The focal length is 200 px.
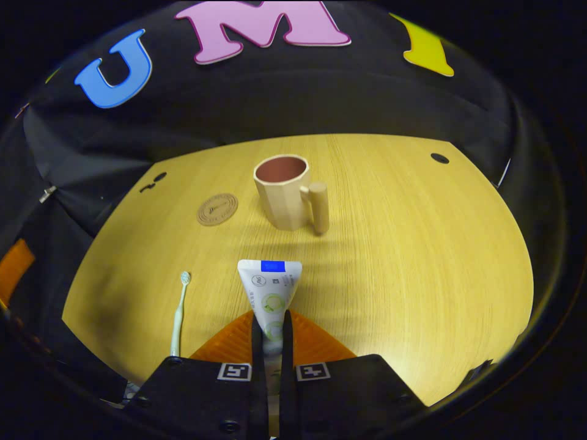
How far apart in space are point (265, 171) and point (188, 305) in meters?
0.245

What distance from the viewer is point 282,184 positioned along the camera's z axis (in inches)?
9.03

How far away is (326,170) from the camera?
0.399 m

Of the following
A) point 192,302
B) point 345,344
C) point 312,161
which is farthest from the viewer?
point 312,161

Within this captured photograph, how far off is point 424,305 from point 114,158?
100.2 centimetres

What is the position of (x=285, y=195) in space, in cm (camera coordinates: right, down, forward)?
(-0.9, -3.5, 24.2)

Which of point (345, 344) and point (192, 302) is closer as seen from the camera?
point (345, 344)

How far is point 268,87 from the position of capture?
1.246 ft

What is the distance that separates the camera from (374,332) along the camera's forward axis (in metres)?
0.172

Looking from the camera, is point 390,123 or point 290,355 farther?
point 390,123

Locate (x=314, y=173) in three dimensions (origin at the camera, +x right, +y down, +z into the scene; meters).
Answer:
(0.045, -0.110, 0.397)

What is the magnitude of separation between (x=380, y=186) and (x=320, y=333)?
0.320 meters

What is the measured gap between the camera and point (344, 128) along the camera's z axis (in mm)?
510

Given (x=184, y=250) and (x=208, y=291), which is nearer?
(x=208, y=291)

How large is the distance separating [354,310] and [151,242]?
388mm

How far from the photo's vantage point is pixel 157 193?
18.13 inches

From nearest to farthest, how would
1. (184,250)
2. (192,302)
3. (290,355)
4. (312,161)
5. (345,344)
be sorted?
(290,355)
(345,344)
(192,302)
(184,250)
(312,161)

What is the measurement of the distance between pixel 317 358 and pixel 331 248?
196mm

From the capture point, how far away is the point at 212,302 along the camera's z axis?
22.2 centimetres

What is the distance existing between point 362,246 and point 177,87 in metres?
0.594

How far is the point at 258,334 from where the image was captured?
9.8 cm

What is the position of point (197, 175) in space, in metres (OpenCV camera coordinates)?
(-0.260, -0.141, 0.479)

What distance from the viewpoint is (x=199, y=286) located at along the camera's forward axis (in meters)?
0.241
